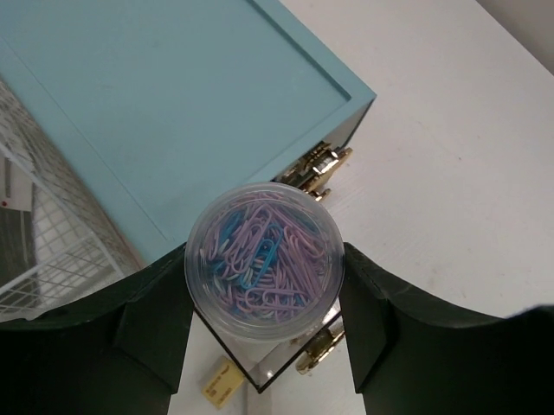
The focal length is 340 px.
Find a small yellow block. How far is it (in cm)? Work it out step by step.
Location: (228, 378)
Edges: (212, 376), (234, 391)
Span in pixels = sqrt((234 - 212)^2 + (391 - 376)^2) = 27 px
True span: about 2.2 cm
Distance from the camera = focal length * true span / span in pixels = 340 * 2.2 / 27 = 27.7 cm
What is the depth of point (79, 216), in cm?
31.2
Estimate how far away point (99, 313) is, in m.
0.07
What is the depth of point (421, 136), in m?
0.37
